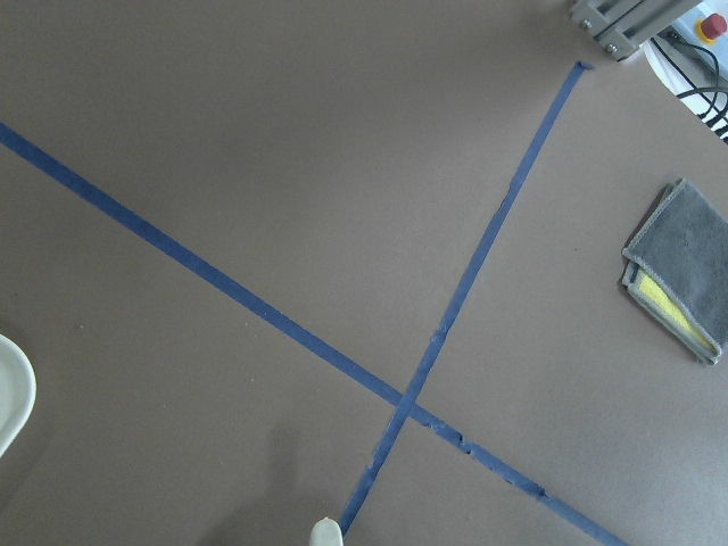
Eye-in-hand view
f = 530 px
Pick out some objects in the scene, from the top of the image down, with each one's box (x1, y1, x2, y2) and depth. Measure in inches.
1. red emergency stop button: [697, 14, 728, 43]; 25.3 in
2. gray cloth: [622, 180, 728, 364]; 18.3 in
3. yellow cloth: [637, 268, 712, 349]; 17.5 in
4. white bowl: [0, 334, 36, 456]; 10.8 in

